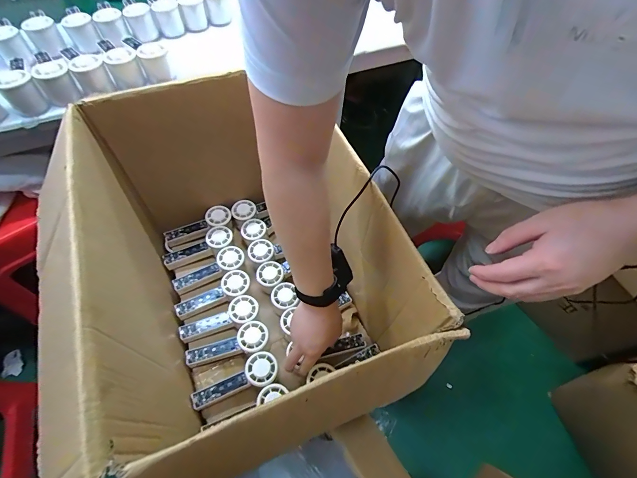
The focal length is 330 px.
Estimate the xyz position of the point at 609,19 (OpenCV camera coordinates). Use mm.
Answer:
(155, -117, 173)

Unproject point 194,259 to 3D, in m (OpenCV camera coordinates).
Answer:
(-0.277, 0.047, 0.727)

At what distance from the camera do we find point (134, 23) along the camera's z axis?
739 millimetres

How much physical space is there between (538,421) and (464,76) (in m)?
1.21

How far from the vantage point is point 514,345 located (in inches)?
45.04

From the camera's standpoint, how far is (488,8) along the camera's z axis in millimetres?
186

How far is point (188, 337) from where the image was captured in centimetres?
62.5

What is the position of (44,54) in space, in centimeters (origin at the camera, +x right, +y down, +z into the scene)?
(-57.2, -38.5, 67.9)

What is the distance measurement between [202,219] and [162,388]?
37.4 cm

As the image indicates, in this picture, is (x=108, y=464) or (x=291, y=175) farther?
(x=291, y=175)

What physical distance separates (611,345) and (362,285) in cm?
91.5

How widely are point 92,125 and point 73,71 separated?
0.726 ft

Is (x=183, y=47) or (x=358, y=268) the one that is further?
(x=183, y=47)

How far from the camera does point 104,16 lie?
2.338 ft

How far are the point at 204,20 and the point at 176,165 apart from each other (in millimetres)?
461

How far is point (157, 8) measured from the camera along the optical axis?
2.436 ft

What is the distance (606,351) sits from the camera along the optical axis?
1.00 meters

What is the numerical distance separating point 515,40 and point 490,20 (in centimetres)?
1.9

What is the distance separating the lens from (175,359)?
556 mm

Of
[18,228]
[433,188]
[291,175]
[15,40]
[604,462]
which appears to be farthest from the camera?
[604,462]

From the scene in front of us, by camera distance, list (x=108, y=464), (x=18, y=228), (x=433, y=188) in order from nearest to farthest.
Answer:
(x=108, y=464) < (x=433, y=188) < (x=18, y=228)

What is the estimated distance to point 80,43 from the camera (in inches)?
27.82

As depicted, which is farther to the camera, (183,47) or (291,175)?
(183,47)
